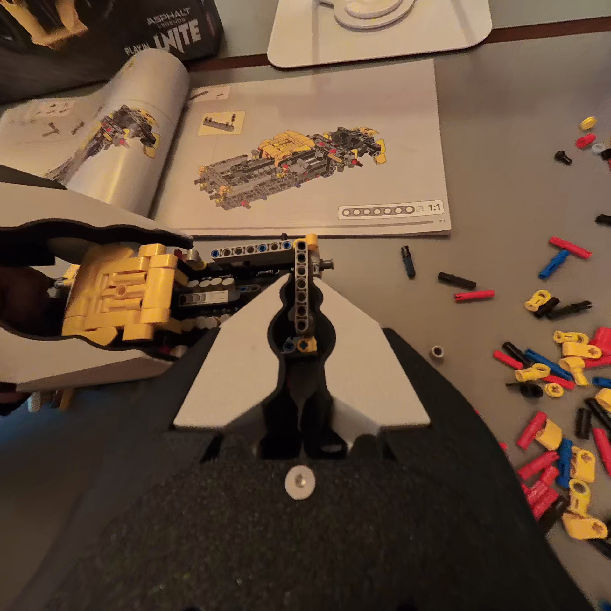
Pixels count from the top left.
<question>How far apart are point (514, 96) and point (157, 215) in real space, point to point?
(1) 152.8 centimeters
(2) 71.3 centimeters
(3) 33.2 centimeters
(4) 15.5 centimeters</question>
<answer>3</answer>
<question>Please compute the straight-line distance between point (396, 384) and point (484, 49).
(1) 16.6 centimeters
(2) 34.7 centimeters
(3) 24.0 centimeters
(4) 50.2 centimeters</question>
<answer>2</answer>
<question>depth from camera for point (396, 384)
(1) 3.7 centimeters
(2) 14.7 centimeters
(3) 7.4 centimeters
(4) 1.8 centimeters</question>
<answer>3</answer>
